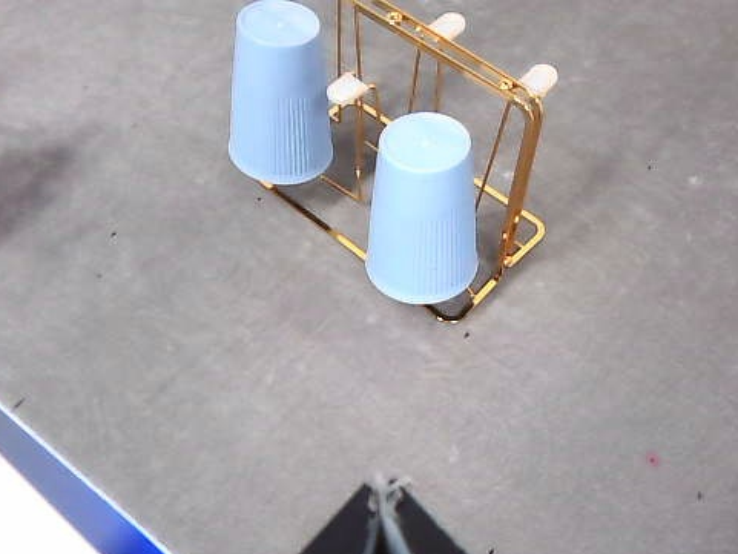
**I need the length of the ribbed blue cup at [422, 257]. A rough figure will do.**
5 in.

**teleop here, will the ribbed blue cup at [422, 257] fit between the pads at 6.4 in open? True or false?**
True.

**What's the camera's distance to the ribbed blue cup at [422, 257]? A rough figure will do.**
18 in.

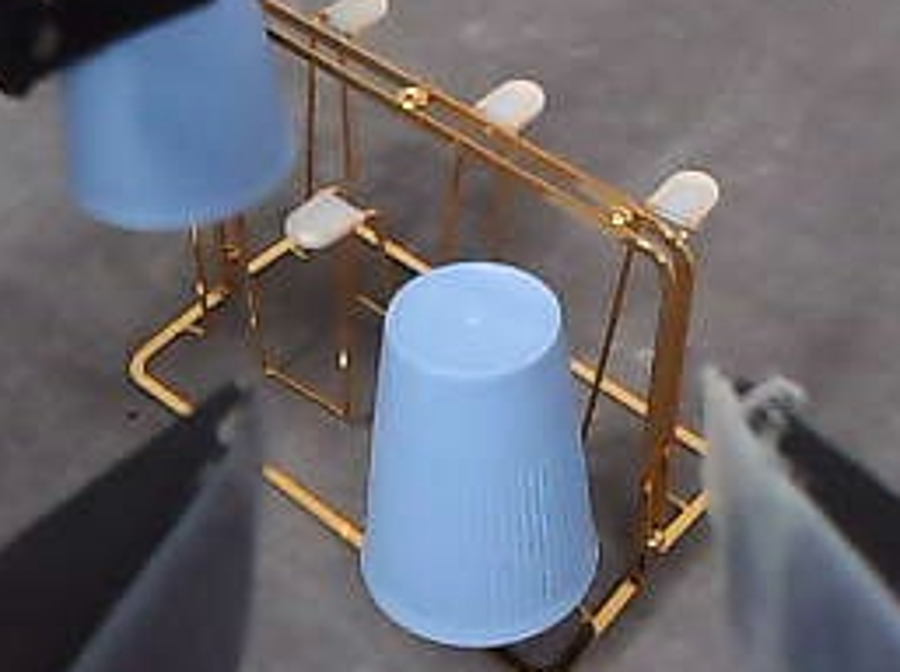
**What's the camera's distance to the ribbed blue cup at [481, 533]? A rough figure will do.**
19 in.

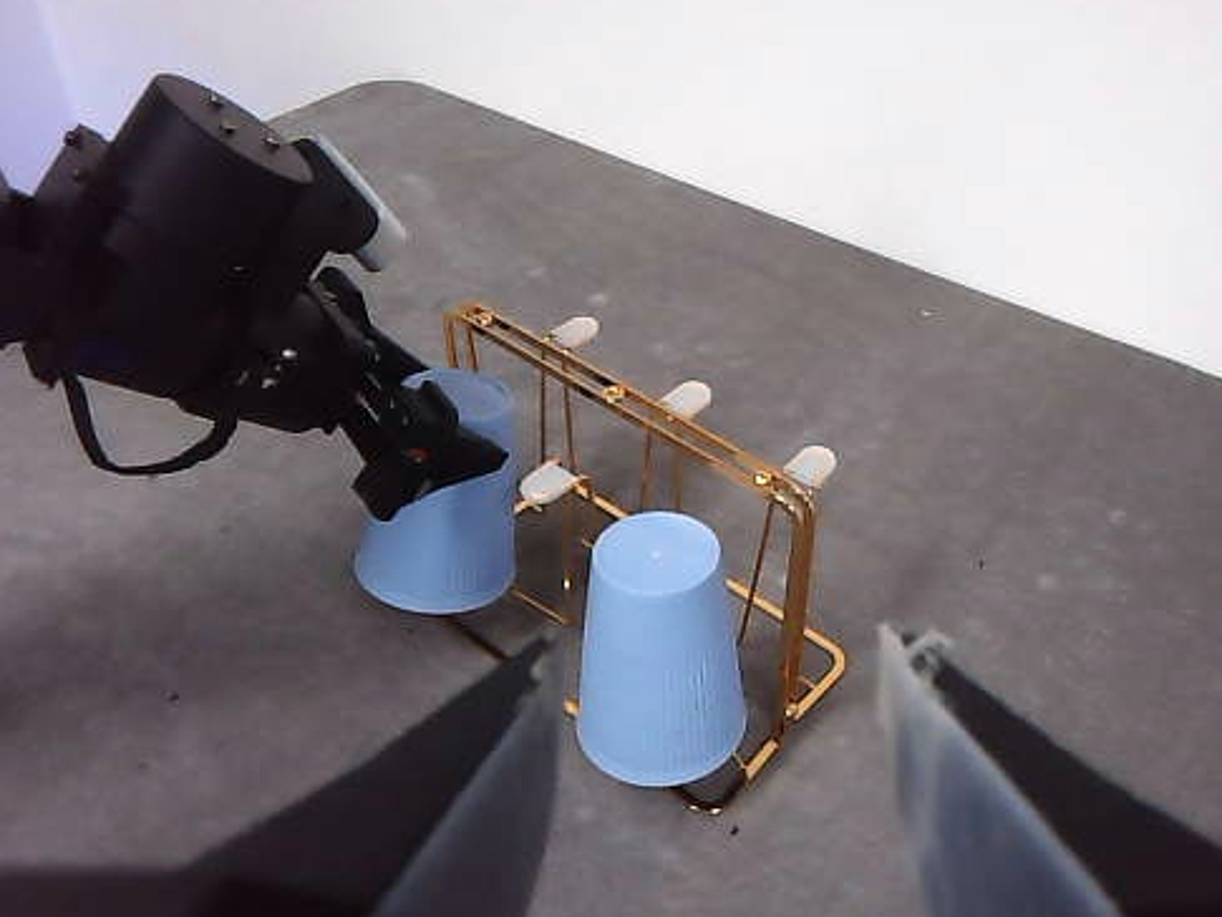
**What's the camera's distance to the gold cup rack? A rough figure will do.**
21 in.

